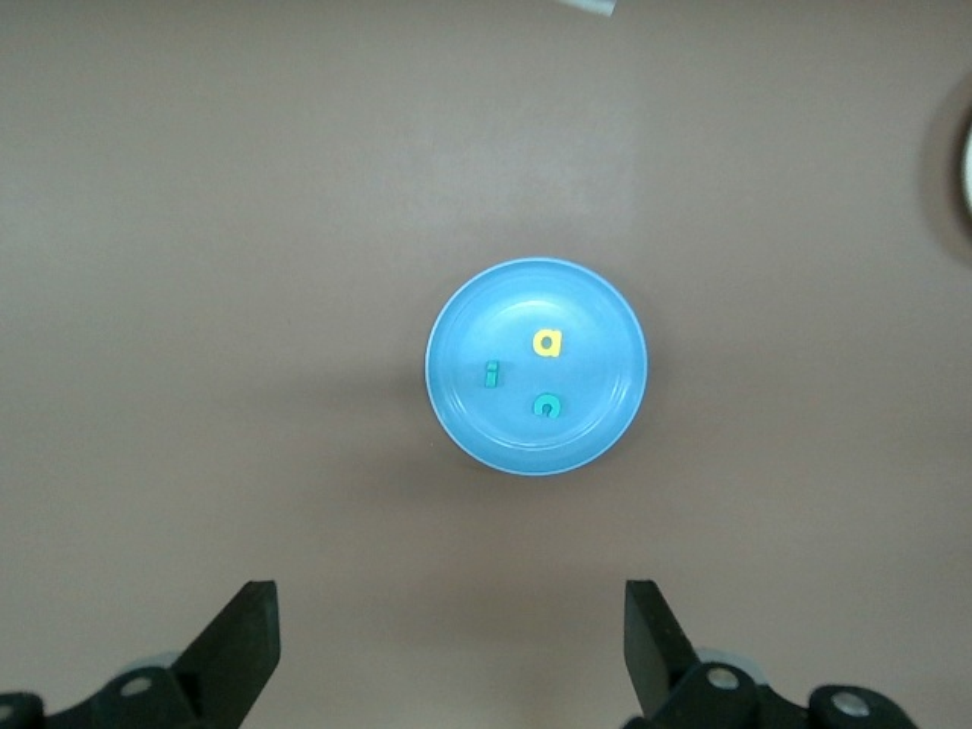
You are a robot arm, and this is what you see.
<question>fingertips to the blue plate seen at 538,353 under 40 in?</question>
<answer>yes</answer>
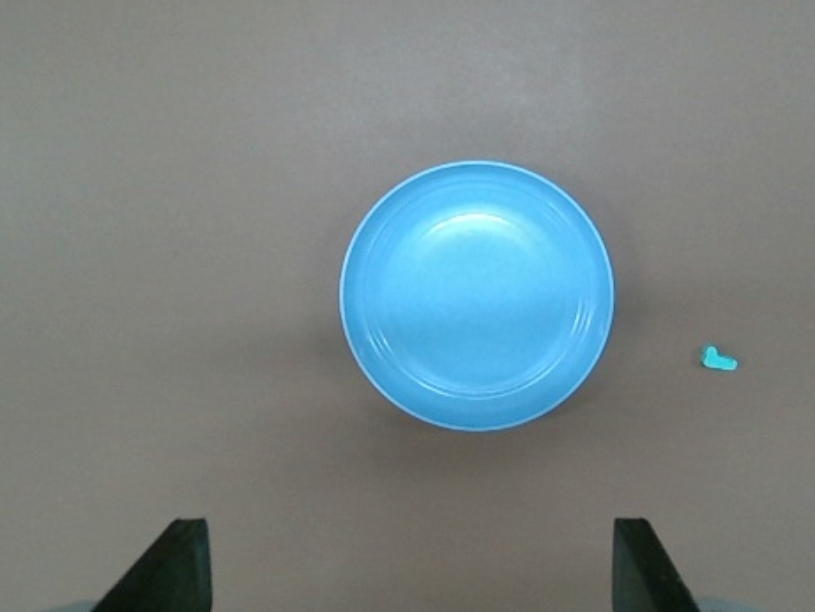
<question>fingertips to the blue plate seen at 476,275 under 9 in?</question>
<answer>no</answer>
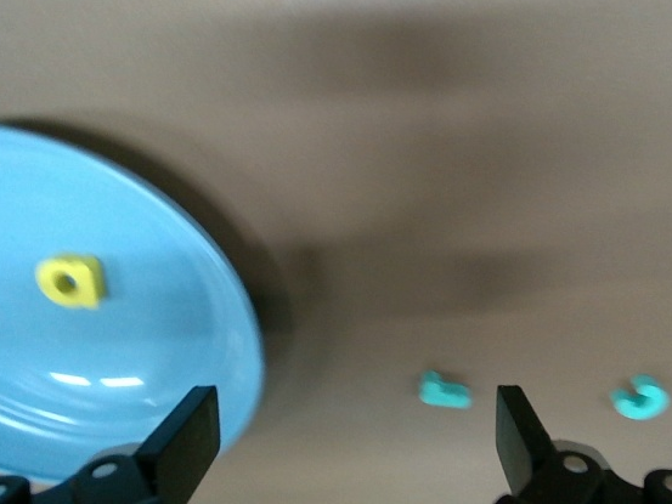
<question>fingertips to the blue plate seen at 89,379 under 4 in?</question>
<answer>no</answer>
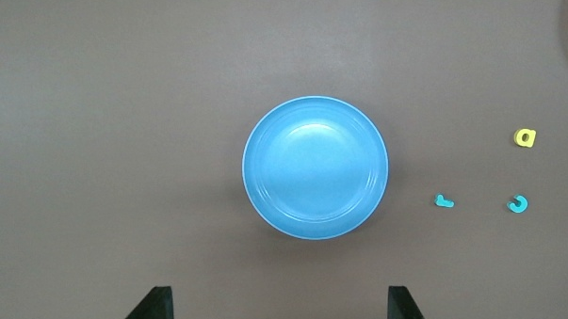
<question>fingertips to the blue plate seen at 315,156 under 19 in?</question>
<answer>yes</answer>
